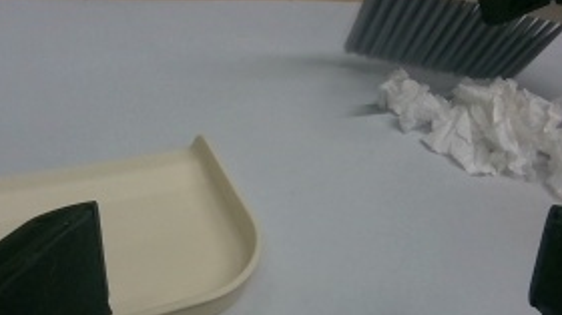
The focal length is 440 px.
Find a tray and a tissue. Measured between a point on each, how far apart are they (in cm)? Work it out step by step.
Tray: pixel (181, 235), depth ~ 19.5 cm
Tissue: pixel (490, 127), depth ~ 28.6 cm
Offset in the image plane ~ 19.4 cm
Depth offset = 28.6 - 19.5 = 9.1 cm
Total distance = sqrt(offset in the image plane**2 + depth offset**2) = sqrt(19.4**2 + 9.1**2) = 21.4 cm
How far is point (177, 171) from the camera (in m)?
0.23
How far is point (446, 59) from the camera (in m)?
0.34
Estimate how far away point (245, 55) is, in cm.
33.9
